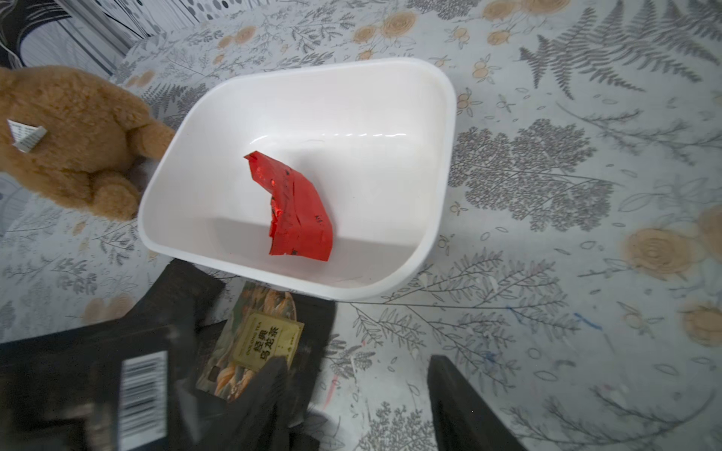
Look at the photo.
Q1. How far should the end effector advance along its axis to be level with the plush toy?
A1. 223 mm

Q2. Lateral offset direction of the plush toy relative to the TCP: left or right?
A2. left

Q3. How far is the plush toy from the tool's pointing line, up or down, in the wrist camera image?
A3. up 52 mm

